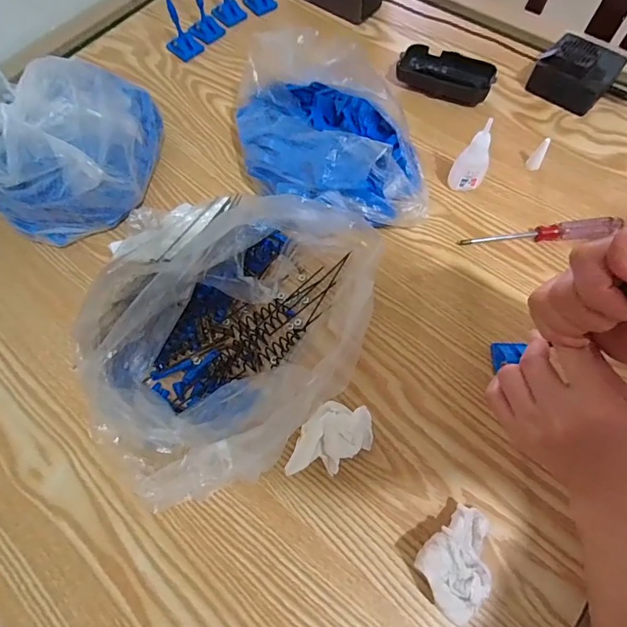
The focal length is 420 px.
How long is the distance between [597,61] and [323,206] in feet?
1.169

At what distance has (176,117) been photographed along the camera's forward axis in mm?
514

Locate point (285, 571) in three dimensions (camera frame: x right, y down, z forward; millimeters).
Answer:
(-21, 192, 302)

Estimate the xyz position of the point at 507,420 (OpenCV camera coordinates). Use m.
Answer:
(0.136, 0.075, 0.293)

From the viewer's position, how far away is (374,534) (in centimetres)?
31.2

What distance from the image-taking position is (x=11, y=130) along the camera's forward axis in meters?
0.365

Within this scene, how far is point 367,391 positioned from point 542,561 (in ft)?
0.581

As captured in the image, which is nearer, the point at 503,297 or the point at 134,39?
the point at 503,297

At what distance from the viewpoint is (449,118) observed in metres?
0.512

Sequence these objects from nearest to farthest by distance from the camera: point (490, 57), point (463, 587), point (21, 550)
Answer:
point (463, 587)
point (21, 550)
point (490, 57)

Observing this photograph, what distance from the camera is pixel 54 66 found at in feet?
1.397

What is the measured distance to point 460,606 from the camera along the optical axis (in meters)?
0.269

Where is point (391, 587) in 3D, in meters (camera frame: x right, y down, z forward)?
(0.056, 0.199, 0.296)

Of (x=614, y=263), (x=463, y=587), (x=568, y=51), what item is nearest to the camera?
(x=614, y=263)

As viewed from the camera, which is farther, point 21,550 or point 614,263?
point 21,550

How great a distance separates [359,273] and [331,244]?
4.5 cm

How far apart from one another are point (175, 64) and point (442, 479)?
586 millimetres

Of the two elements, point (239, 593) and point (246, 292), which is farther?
point (246, 292)

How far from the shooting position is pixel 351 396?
358mm

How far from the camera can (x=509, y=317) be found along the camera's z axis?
38.9 cm

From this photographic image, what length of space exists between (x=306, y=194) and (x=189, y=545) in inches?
12.91

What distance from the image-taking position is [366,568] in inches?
11.86

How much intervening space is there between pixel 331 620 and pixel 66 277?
1.286 ft
